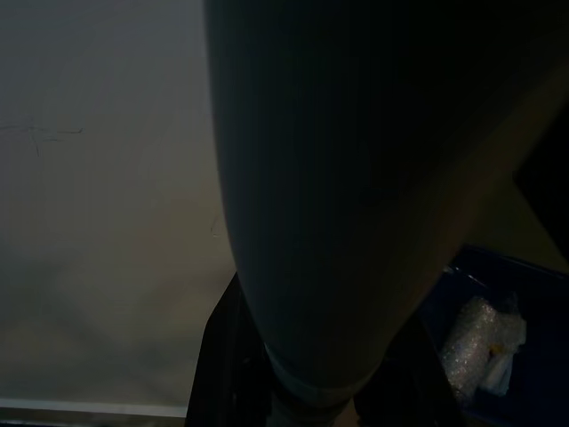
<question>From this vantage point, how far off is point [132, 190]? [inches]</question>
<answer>12.7 inches</answer>
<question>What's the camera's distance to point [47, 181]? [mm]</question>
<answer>325 millimetres</answer>
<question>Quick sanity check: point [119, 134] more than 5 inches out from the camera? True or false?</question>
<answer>True</answer>
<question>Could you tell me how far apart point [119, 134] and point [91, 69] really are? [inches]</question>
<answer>2.0 inches</answer>
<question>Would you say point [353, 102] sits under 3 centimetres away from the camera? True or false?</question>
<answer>False</answer>
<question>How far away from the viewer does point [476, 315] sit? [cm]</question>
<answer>62.0 centimetres</answer>
